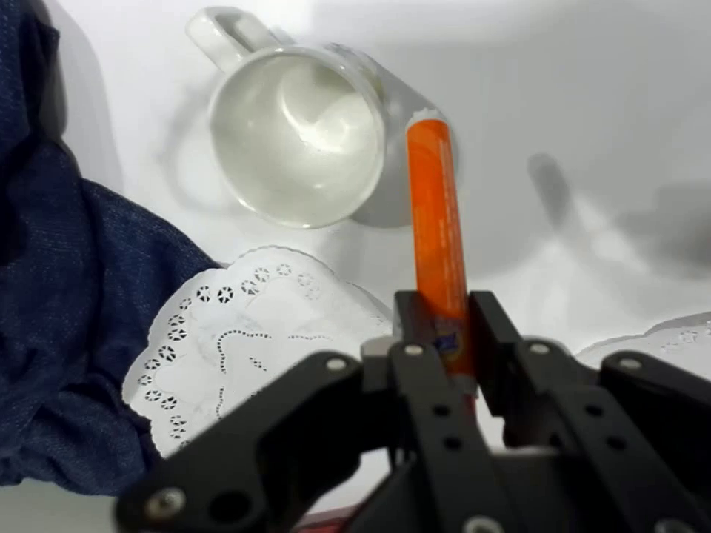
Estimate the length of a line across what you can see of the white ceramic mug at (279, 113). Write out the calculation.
Actual size ≈ 9.2 cm
Opposite edges: (210, 129), (380, 90)
Apparent size = √((380 − 210)² + (129 − 90)²) = 174 px
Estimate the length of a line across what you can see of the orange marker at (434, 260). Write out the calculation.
Actual size ≈ 1.6 cm
Opposite edges: (415, 262), (463, 257)
Apparent size = √((463 − 415)² + (262 − 257)²) = 48 px
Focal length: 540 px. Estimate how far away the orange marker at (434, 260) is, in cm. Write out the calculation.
Distance from the camera = focal length × actual size / apparent size = 540 × 1.6 / 48 = 18.0 cm
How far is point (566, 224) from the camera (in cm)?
36.7
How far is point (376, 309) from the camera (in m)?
0.428
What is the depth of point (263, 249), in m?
0.414
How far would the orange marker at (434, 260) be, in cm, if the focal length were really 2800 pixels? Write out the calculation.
Distance from the camera = focal length × actual size / apparent size = 2800 × 1.6 / 48 = 93.3 cm
